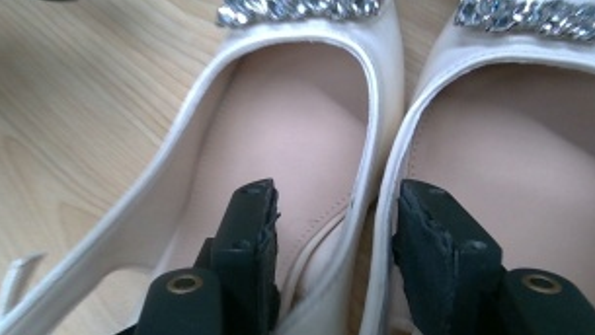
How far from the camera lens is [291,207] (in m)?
0.154

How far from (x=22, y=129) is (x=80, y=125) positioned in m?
0.038

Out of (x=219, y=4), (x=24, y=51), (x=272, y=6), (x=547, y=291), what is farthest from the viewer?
(x=24, y=51)

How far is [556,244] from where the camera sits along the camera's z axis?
11.8cm

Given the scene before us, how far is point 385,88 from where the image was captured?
0.114m

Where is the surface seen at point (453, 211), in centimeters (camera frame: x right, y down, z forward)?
(3.1, 0.9, 8.4)

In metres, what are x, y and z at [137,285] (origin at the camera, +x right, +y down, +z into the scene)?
(-0.065, 0.048, 0.172)

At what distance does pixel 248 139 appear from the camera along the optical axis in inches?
6.53

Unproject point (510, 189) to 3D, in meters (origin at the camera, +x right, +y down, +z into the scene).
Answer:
(0.066, 0.007, 0.131)

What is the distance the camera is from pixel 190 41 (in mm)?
204

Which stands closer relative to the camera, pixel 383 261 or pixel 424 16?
pixel 383 261

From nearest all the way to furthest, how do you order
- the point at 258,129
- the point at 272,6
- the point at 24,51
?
the point at 272,6 → the point at 258,129 → the point at 24,51

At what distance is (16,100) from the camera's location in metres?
0.230

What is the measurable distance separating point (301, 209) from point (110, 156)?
101 mm

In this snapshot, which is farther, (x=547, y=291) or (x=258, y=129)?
(x=258, y=129)

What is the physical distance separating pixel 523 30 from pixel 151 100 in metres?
0.155

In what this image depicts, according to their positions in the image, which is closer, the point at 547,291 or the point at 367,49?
the point at 547,291

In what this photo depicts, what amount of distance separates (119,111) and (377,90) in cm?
14.1

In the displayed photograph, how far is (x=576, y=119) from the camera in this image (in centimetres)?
12.6

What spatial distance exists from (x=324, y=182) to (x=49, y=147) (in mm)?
147

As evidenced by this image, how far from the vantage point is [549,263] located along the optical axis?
116 mm

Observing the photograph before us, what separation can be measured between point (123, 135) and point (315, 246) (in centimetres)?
11.1

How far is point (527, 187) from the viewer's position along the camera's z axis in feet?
0.422
